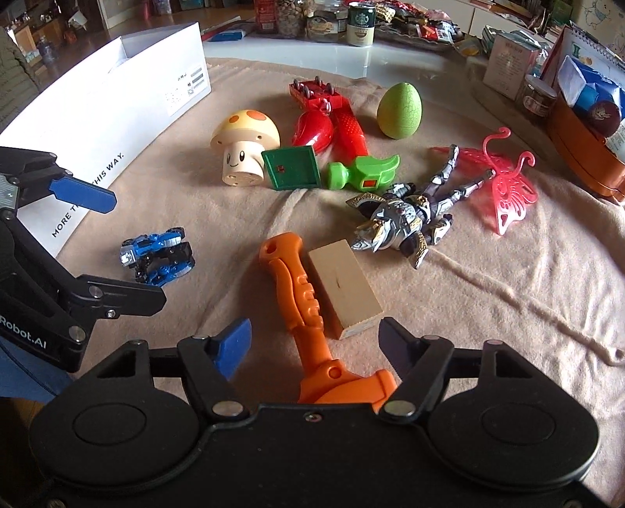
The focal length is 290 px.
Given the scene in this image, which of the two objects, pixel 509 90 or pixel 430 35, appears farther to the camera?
pixel 430 35

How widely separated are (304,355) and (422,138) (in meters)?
0.280

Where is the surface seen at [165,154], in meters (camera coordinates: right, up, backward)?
(-0.177, 0.119, -0.298)

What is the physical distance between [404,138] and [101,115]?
0.342 meters

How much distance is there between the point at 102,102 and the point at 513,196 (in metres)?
0.448

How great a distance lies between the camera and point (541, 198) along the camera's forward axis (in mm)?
272

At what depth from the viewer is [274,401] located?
17.3 centimetres

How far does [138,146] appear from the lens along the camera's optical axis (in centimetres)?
29.3

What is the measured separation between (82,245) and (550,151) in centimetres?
60.0

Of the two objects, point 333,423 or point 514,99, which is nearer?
point 333,423

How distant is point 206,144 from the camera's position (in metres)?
0.303

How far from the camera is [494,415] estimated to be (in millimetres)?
47

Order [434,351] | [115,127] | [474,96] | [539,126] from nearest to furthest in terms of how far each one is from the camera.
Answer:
1. [434,351]
2. [115,127]
3. [539,126]
4. [474,96]

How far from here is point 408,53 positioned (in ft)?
1.570

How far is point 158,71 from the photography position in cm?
26.2

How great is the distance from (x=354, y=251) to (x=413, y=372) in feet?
0.543

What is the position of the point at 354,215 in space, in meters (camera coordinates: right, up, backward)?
(0.034, 0.034, -0.249)

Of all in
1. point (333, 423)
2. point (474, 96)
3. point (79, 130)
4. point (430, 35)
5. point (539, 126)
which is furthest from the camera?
point (430, 35)

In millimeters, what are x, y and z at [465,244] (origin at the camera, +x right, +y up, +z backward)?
(135, 10, -239)

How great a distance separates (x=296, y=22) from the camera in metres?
0.471

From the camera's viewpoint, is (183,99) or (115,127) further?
(183,99)

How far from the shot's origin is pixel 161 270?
209 mm

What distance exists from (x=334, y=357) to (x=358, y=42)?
0.584 metres
